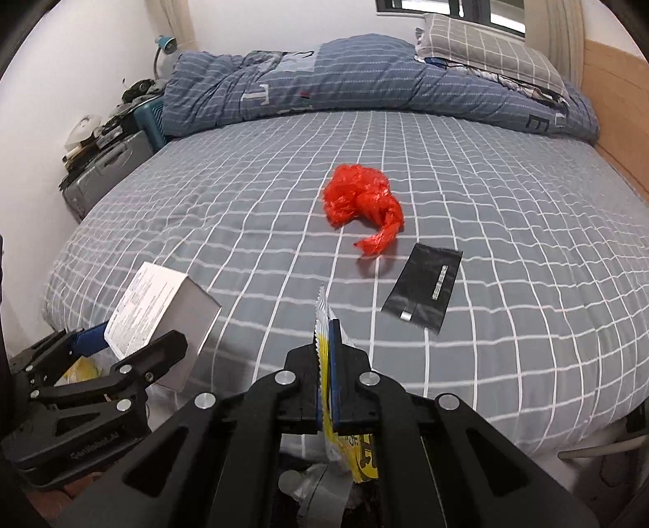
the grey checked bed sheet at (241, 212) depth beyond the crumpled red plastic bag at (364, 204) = 76 millimeters.
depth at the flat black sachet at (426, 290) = 241 millimeters.
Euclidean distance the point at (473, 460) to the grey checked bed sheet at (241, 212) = 408 millimeters.
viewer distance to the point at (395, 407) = 63 millimeters.
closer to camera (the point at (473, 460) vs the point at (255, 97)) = The point at (473, 460).
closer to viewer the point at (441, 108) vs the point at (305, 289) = The point at (305, 289).
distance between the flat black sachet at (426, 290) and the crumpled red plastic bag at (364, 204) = 134 millimeters.
